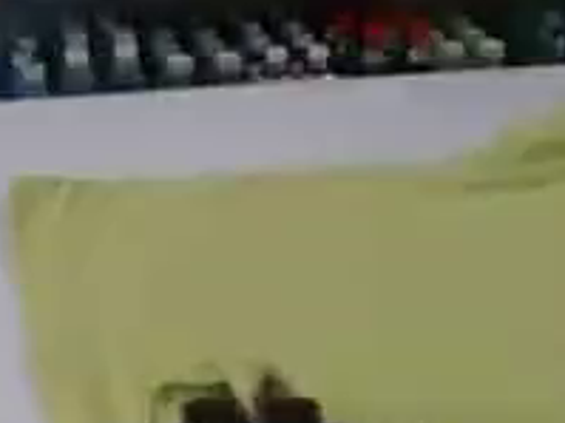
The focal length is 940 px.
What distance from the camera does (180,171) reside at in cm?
47.8

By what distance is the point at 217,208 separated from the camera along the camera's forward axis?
17.30 inches

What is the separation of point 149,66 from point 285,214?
39.41 inches

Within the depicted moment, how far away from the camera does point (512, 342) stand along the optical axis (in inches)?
14.08

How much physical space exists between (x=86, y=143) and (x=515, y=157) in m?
0.229

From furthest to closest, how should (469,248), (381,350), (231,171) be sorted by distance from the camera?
(231,171)
(469,248)
(381,350)

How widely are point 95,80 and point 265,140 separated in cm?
84.4

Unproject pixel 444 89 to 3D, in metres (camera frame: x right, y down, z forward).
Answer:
(0.103, -0.079, 0.616)

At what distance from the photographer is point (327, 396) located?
0.319m

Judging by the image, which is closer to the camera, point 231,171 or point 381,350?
point 381,350

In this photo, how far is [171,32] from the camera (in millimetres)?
1454

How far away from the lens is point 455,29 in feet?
5.148

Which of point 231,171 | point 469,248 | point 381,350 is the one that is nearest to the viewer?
point 381,350

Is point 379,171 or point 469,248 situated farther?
point 379,171

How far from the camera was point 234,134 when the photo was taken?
52.6 centimetres

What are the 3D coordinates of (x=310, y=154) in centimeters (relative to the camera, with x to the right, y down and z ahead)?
(1.4, -3.1, 50.7)

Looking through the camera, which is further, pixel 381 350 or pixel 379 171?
pixel 379 171

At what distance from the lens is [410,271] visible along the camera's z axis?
1.317 ft

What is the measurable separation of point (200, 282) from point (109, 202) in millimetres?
80

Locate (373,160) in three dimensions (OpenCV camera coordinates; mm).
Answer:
(47, -27, 504)

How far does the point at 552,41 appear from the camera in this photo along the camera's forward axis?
4.782 feet

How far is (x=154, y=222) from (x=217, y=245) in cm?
3.5

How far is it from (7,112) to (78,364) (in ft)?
0.841
